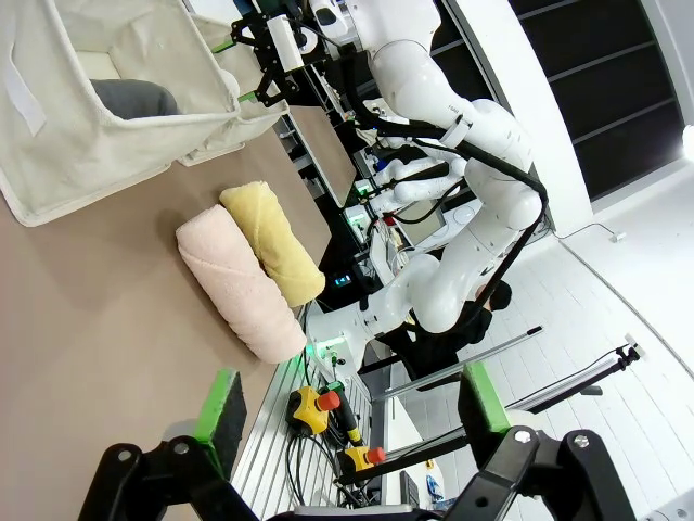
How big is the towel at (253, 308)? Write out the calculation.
Real size ≈ 20.9 cm
Edge pixels: (194, 219), (287, 359)
Size in pixels = sqrt((287 - 194)^2 + (359 - 219)^2) = 168 px
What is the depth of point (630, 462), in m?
1.786
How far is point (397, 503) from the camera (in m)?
0.971
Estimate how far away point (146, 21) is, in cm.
41.2
